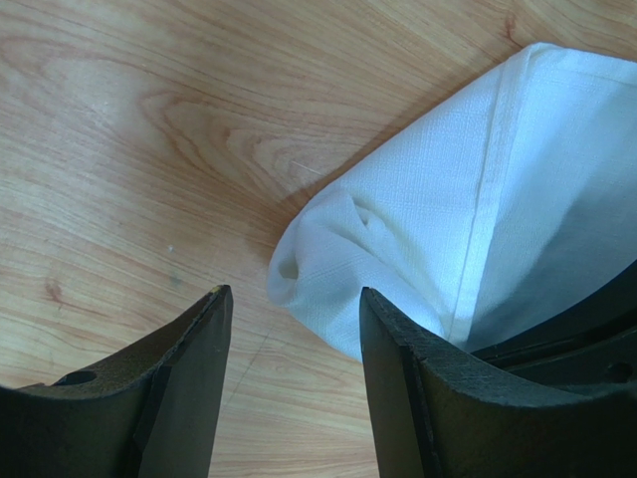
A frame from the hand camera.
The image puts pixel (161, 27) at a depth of 139 millimetres.
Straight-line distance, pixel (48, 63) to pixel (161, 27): 38 millimetres.
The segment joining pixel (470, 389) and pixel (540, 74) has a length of 168 millimetres.
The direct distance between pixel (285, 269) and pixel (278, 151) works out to 46 millimetres.
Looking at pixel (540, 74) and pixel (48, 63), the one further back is pixel (540, 74).
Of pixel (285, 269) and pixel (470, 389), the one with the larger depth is pixel (285, 269).
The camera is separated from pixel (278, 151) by 166 millimetres.
